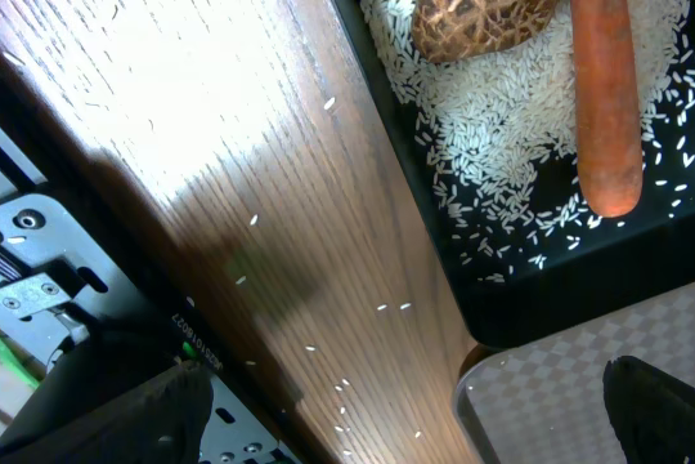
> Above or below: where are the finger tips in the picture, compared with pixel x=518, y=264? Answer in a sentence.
In the picture, the finger tips are below pixel x=518, y=264.
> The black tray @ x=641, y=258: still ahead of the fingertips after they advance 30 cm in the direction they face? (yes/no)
no
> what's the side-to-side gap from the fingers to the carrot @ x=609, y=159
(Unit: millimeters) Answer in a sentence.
The lateral shift required before the jaws line up with the carrot @ x=609, y=159 is 92 mm to the right.
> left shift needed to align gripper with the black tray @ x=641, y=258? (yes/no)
no
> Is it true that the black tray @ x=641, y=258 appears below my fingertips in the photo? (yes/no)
No.
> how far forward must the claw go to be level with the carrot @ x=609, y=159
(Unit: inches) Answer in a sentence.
For the fingertips to be even with the carrot @ x=609, y=159, the arm must advance 4.5 in.
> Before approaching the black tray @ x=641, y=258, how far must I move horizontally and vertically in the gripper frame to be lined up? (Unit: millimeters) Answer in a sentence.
The sideways and vertical offset from the gripper's axis to the black tray @ x=641, y=258 is 137 mm to the right and 49 mm down.
